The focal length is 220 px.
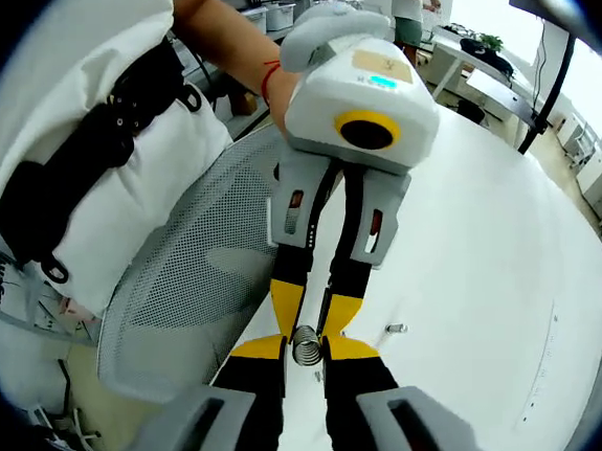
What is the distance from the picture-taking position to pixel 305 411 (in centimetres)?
21.9

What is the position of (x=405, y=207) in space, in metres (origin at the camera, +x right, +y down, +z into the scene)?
(0.179, -0.032, 0.348)

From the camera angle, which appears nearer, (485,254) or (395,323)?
(395,323)

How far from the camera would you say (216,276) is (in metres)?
0.285

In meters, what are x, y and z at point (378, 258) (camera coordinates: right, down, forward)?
(0.047, 0.020, 0.128)

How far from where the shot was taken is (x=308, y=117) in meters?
0.086

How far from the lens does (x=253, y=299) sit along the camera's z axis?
1.102 ft

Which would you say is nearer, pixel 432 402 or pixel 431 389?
pixel 432 402

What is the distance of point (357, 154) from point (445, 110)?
24.71 inches

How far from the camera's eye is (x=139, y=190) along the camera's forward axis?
14.3 cm

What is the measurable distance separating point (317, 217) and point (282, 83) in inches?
4.38

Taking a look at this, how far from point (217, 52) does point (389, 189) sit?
0.235 meters

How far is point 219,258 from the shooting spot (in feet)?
0.937

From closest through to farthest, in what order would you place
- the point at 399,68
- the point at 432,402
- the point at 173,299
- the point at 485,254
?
1. the point at 432,402
2. the point at 399,68
3. the point at 173,299
4. the point at 485,254

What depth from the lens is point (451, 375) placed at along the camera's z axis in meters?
0.212

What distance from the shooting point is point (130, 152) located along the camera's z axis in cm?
12.3

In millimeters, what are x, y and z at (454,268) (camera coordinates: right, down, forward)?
(248, 67, 289)

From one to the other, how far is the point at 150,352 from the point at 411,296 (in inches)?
14.59

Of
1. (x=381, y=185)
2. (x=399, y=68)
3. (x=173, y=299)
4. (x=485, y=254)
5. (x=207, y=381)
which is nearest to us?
(x=399, y=68)

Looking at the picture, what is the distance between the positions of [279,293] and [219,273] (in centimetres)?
19.1

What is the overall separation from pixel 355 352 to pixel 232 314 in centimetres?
27.3

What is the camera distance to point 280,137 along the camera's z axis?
284mm

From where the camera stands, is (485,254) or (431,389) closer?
(431,389)
